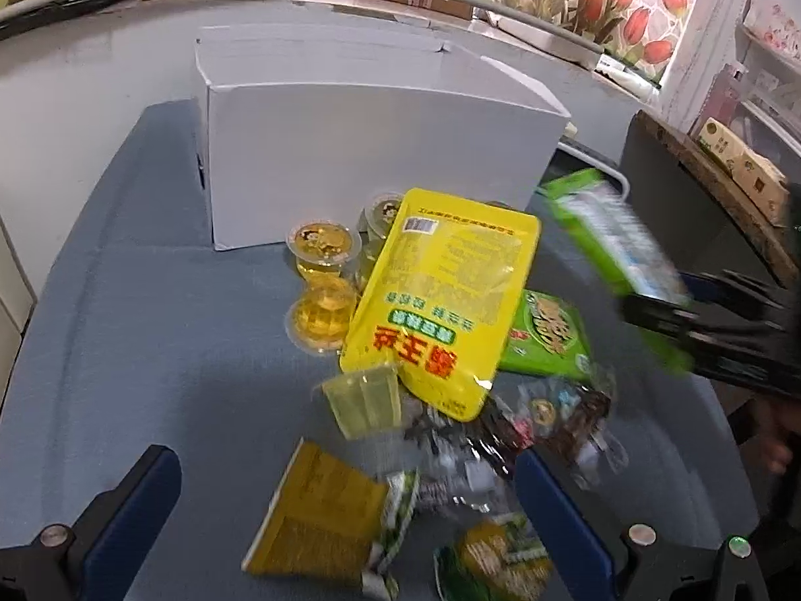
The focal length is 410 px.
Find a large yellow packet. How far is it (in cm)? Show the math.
Position in the image: (440, 300)
Edges: (370, 276), (510, 323)
Apparent size = sqrt((510 - 370)^2 + (323 - 276)^2) = 148 px
True size: about 8.4 cm
Depth = focal length * true size / apparent size = 410 * 8.4 / 148 = 23.3 cm
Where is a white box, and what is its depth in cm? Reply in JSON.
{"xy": [315, 119], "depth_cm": 21.3}
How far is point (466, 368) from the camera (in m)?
0.200
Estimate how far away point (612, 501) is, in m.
0.198
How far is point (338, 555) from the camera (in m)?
0.148
